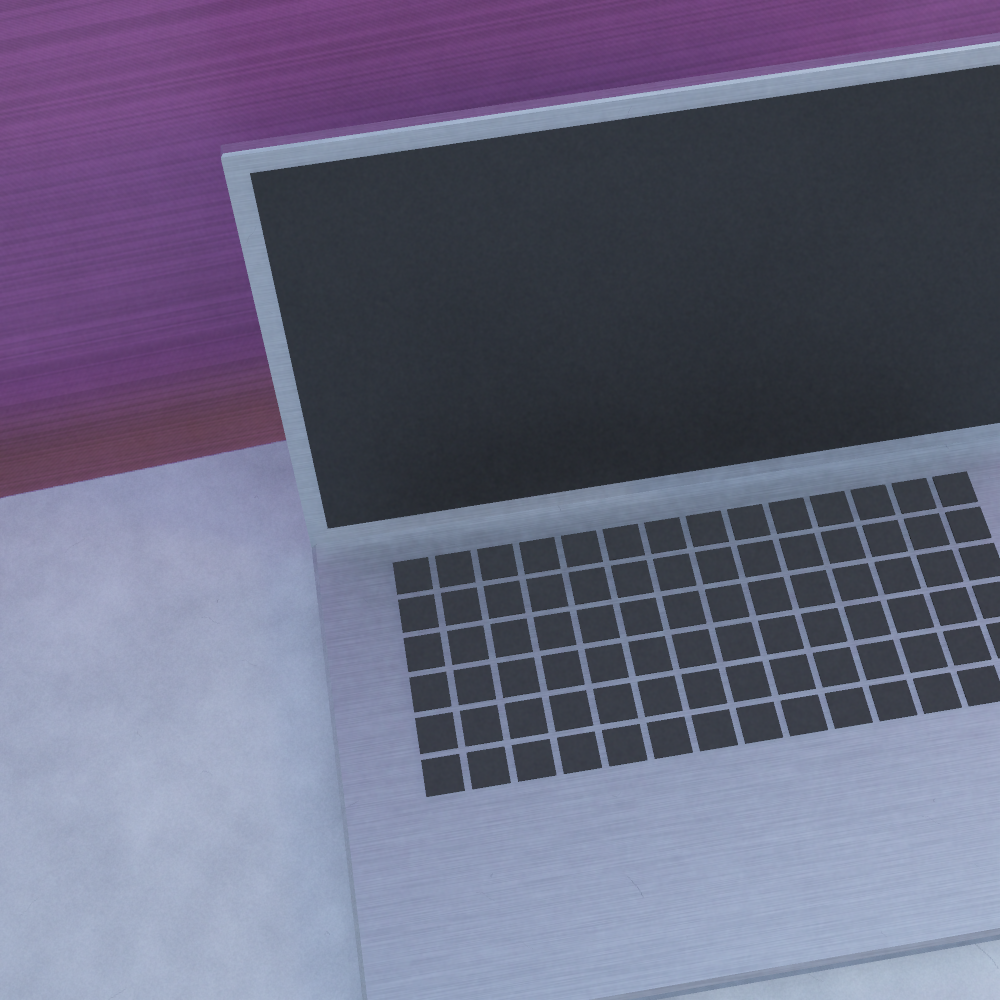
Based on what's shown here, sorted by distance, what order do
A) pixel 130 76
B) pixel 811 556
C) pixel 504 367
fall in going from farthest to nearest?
pixel 811 556
pixel 504 367
pixel 130 76

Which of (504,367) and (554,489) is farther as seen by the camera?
(554,489)

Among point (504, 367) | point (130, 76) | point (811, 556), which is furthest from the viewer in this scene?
point (811, 556)

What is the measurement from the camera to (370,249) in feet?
1.957

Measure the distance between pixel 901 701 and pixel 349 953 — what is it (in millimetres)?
248

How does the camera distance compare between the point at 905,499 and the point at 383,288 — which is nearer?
the point at 383,288

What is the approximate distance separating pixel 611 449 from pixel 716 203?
12.9 cm

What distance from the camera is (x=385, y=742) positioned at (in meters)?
0.652

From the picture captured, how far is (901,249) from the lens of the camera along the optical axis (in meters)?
0.635

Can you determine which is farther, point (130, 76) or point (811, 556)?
point (811, 556)

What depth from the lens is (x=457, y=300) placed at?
62.0 cm

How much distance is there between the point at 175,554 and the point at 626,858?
0.250 m

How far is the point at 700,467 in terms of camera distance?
2.313 feet

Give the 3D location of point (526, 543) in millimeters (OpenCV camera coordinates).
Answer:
(12, 19, 698)

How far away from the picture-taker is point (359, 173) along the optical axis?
0.573 meters

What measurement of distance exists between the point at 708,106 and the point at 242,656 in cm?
30.8

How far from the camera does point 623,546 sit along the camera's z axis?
696 mm

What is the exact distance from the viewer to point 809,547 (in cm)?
69.2

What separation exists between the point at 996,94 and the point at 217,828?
1.389ft

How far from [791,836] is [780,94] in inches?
11.34

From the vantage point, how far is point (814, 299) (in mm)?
646

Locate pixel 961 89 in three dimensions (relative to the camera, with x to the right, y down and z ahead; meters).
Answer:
(0.173, -0.154, 0.586)

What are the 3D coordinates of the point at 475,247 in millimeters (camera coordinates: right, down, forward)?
(-9, -97, 603)
